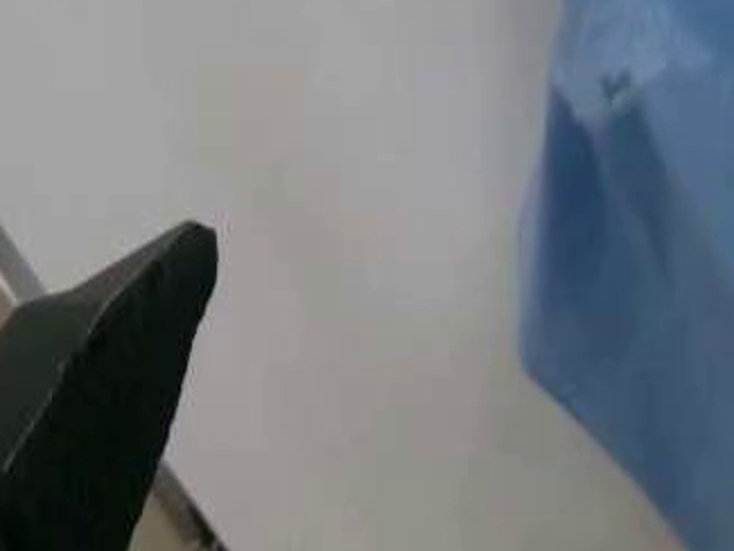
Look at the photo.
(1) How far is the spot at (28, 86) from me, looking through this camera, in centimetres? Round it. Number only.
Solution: 67
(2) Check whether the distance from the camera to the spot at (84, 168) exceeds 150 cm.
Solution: no
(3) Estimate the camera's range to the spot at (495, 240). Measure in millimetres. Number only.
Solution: 415
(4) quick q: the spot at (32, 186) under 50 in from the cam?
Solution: yes
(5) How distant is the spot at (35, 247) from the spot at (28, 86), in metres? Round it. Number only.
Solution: 0.19
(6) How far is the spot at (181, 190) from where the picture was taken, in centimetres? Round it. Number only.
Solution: 60
